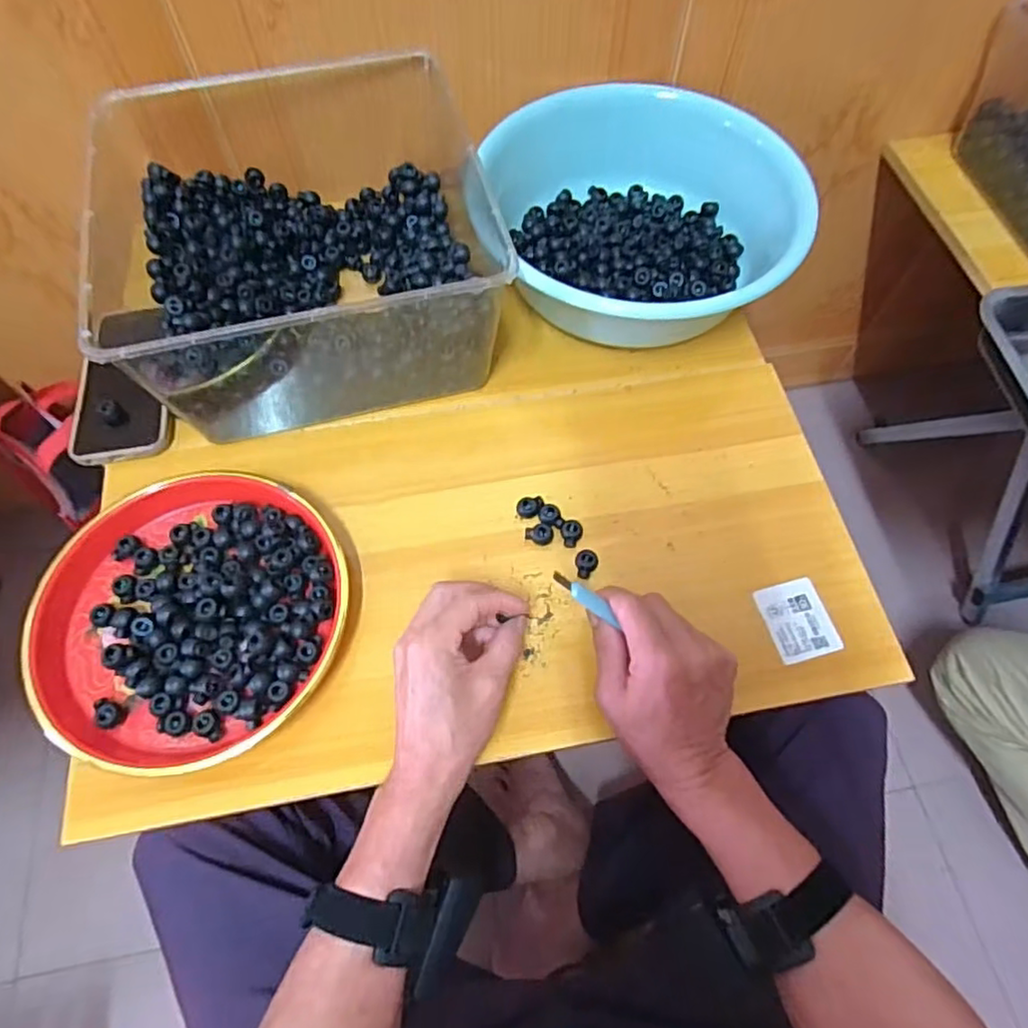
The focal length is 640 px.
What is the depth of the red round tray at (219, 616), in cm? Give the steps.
Opposite edges: (24, 620), (347, 620)
Actual size ~ 24.4 cm
Apparent size = 347 - 24 = 323 px
Depth = focal length * actual size / apparent size = 640 * 24.4 / 323 = 48.3 cm
